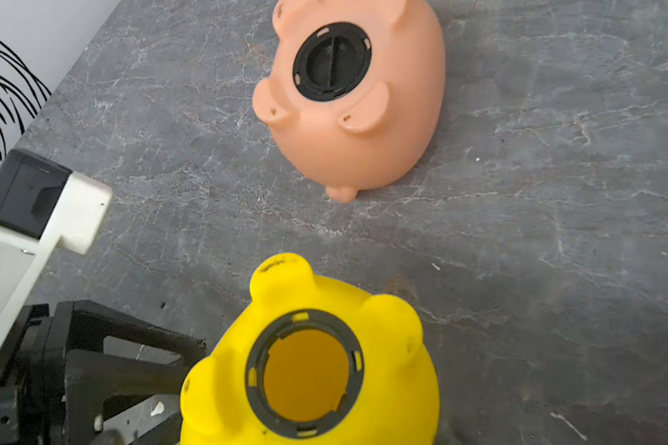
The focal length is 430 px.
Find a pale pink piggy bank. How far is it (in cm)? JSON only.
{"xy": [346, 103], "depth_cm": 21.3}
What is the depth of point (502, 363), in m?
0.217
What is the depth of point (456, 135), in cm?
28.2
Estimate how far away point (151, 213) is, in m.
0.366
